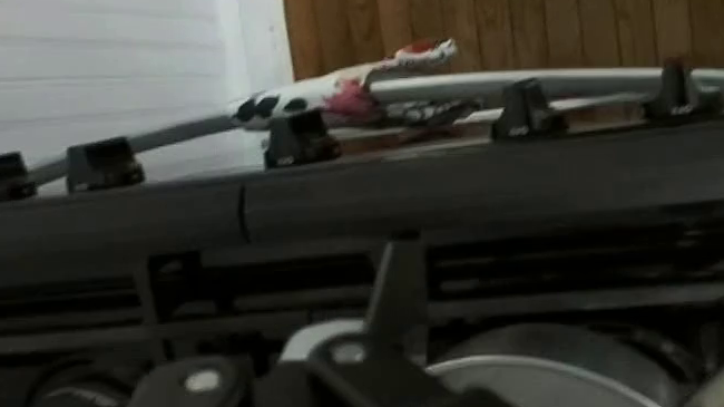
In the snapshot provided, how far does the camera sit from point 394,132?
0.651 m

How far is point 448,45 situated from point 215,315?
0.453m

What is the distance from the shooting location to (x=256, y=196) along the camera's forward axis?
0.460m

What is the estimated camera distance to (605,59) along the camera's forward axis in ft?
4.245

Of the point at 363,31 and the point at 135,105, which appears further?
the point at 363,31

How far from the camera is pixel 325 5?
1472 mm

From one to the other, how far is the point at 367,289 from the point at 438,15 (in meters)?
1.014

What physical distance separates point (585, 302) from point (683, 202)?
0.069 meters

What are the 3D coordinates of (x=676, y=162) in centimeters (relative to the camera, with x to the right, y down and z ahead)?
(15.1, -2.0, 37.7)

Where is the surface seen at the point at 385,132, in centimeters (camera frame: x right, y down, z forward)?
(2.0, -5.6, 64.1)

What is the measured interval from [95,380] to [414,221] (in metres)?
0.272

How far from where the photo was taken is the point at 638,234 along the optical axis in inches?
16.03

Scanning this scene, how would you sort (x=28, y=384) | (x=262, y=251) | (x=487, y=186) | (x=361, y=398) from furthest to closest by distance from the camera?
(x=28, y=384)
(x=262, y=251)
(x=487, y=186)
(x=361, y=398)

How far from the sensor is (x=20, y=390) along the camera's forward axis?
0.609m

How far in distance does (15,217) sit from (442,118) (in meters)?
0.285

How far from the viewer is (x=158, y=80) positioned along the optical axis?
1.197 m

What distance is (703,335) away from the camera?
393 millimetres

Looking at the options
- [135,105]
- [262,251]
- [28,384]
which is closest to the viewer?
[262,251]

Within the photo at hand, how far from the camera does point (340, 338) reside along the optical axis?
12.1cm

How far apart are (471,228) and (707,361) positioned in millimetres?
137

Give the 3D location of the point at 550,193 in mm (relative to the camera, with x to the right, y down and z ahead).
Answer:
(94, -5, 397)

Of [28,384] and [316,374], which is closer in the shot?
[316,374]

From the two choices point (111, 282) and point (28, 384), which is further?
point (28, 384)
